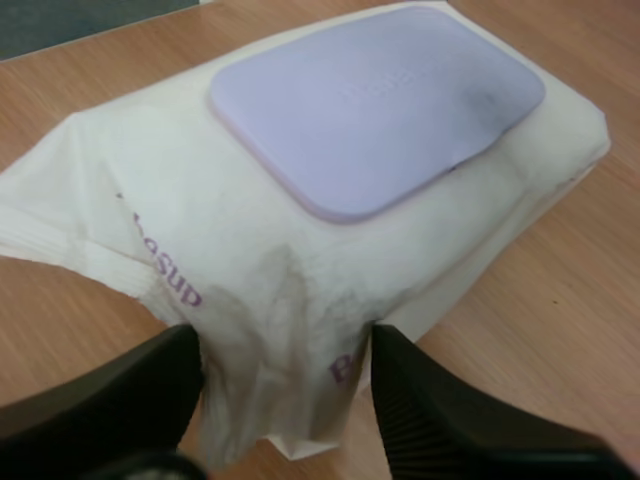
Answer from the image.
Depth estimate for the spot at pixel (249, 146), please. Roughly is fine. Don't use digits. Twelve centimetres
What is the distance between the camera and the spot at pixel (106, 260)? Roughly is fine. Don't use digits. Twelve centimetres
Is it the spot at pixel (417, 145) or the spot at pixel (130, 299) that's farther from the camera? The spot at pixel (130, 299)
Along the viewing direction, how far away is the spot at pixel (405, 228)? Roughly is fine. Don't use digits. Eleven centimetres
Any idea how far the spot at pixel (106, 260) is from the spot at pixel (249, 146)? Roughly is fine. Don't use digits. Six centimetres
In this picture, how far from the camera is the spot at pixel (442, 251)? Roughly is fine. Don't use digits. Eleven centimetres
